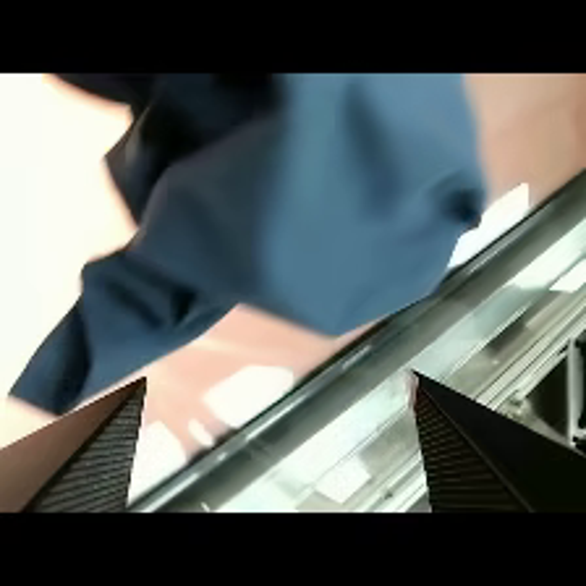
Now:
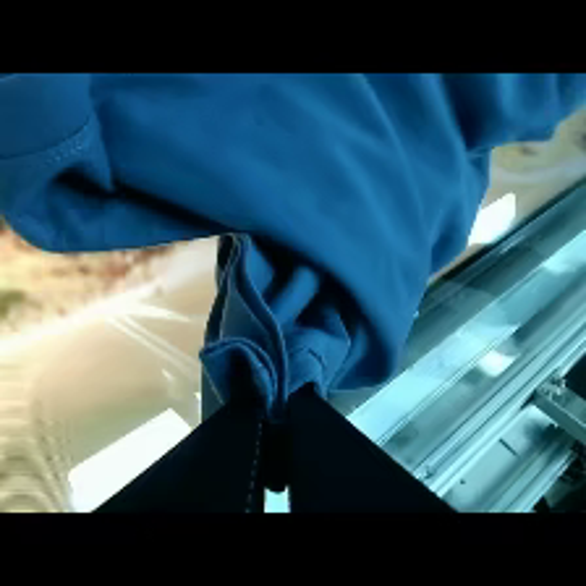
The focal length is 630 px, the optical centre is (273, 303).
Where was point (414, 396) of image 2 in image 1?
[369, 424]
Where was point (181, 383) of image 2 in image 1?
hidden
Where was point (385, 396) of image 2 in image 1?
[339, 427]
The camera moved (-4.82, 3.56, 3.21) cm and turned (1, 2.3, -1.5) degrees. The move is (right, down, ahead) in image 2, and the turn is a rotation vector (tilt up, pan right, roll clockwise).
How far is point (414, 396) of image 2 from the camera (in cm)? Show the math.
In image 1: (369, 424)
Lens distortion: small
Without the rotation = (369, 424) rotated by (-1, -2.3, 1.5) degrees = (340, 437)
Shift in x = 340 - 414 = -74 px
Pixels from centre = 340 - 273 = 67 px
Depth = (focal length * move right - pixels from centre * move ahead) / shift = (630 * (-4.82) - 67 * 3.21) / (-74) = (-3036.6 - 215.07) / (-74) = -3251.67 / (-74) = 43.9 cm
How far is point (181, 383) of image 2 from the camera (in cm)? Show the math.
In image 1: hidden, so can't triangulate
Depth by eye ~ 34.0 cm
